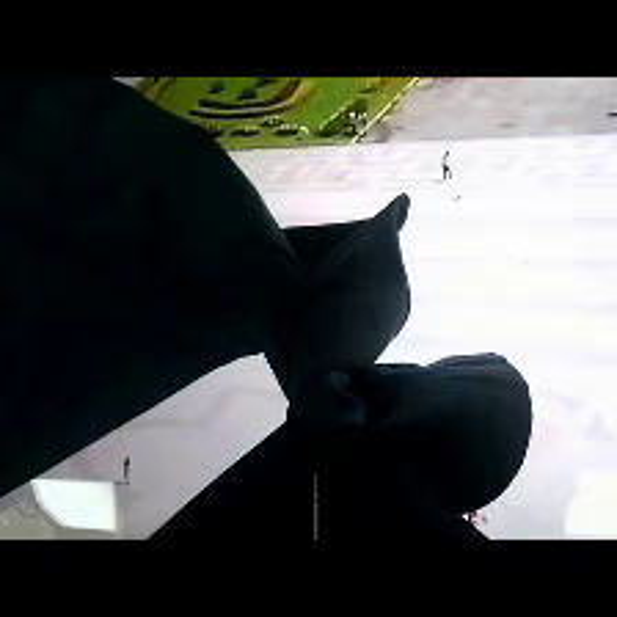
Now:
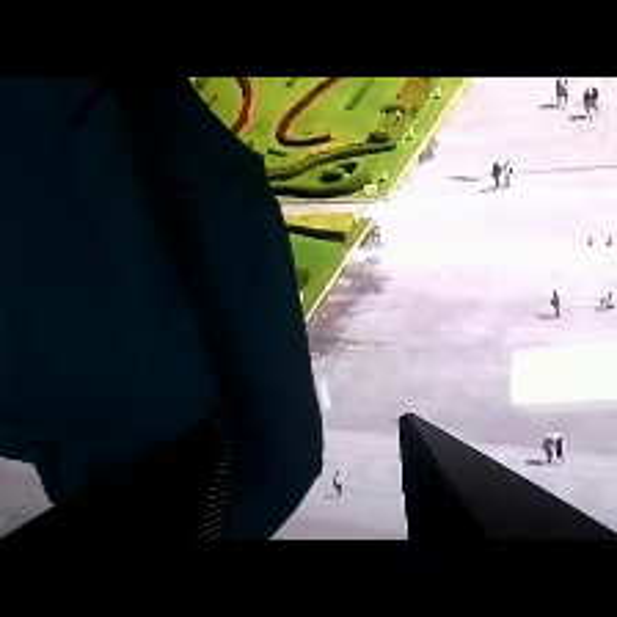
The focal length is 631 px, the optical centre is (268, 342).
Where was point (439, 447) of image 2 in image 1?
on the gripper
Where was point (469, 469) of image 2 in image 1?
on the gripper
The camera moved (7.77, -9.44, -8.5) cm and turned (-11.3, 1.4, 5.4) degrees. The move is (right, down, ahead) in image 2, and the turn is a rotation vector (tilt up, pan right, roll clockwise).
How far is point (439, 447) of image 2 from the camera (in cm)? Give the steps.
In image 1: it moves with the camera, so can't triangulate
Estimated depth ≈ 15.1 cm
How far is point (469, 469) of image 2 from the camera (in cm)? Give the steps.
In image 1: it moves with the camera, so can't triangulate
Estimated depth ≈ 13.4 cm
